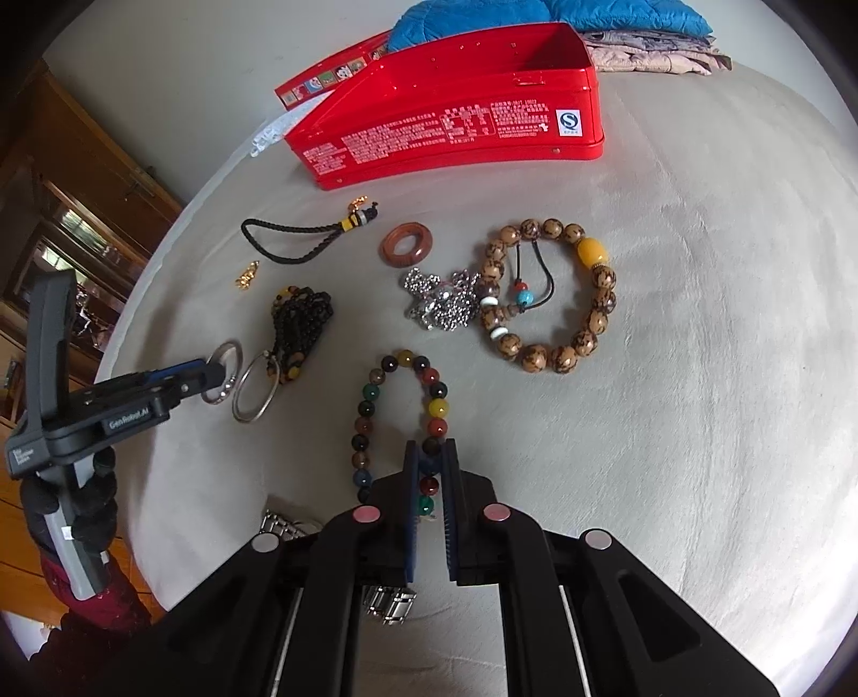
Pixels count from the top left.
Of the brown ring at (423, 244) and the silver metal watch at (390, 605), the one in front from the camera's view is the silver metal watch.
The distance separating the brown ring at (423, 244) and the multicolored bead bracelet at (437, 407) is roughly 91 mm.
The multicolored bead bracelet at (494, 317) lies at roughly 136 mm from the camera.
